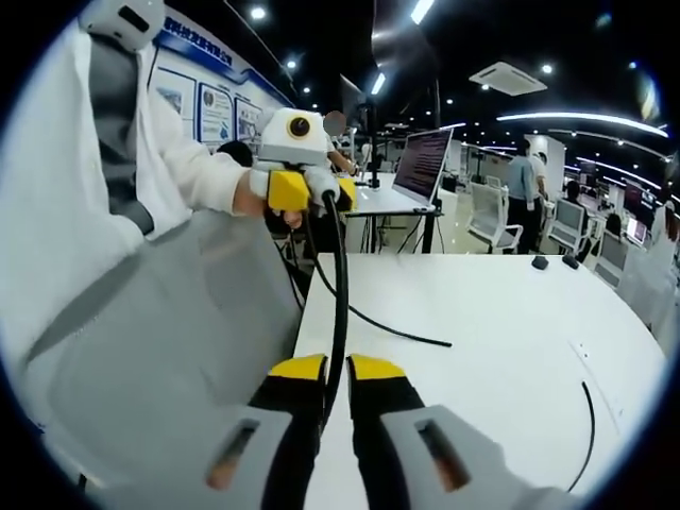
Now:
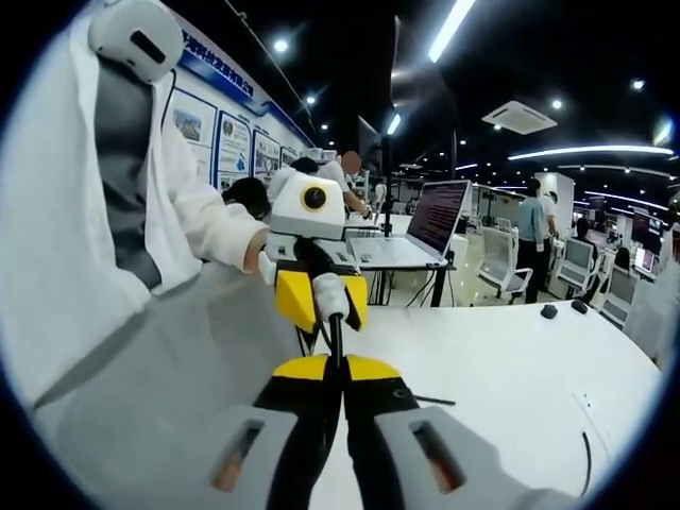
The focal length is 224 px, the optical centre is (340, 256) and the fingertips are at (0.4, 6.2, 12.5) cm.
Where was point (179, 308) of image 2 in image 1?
[171, 252]
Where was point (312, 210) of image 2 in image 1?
[298, 138]
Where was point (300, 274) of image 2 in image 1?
[293, 173]
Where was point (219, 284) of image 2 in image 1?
[210, 229]
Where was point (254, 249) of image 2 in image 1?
[242, 187]
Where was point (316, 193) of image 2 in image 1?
[300, 123]
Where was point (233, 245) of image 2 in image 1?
[222, 190]
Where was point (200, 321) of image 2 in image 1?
[193, 265]
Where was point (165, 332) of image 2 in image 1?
[158, 276]
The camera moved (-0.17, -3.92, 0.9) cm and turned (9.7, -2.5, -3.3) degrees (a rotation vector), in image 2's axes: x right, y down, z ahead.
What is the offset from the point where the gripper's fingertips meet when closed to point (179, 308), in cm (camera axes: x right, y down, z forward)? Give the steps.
Same point in image 1: (171, 252)
Lens distortion: too large to triangulate
Estimated depth ≈ 20.3 cm
Right of the camera ≈ -18.5 cm
Down from the camera ≈ 6.0 cm
Offset = (right, down, depth) - fingertips = (-18.5, 6.0, 20.3) - (0.4, 6.2, 12.5) = (-18.9, -0.2, 7.8) cm
If I closed now, would that point be between the fingertips? no
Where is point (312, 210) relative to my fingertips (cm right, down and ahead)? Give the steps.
Same point in image 1: (298, 138)
Lens distortion: too large to triangulate
Estimated depth ≈ 22.2 cm
Right of the camera = (x - centre x) × depth / focal length = (312 - 340) × 22.2 / 224 = -2.8 cm
Down from the camera = (y - centre y) × depth / focal length = (210 - 256) × 22.2 / 224 = -4.6 cm
Offset = (right, down, depth) - fingertips = (-2.8, -4.6, 22.2) - (0.4, 6.2, 12.5) = (-3.2, -10.8, 9.7) cm
If I closed now, would that point be between the fingertips? no
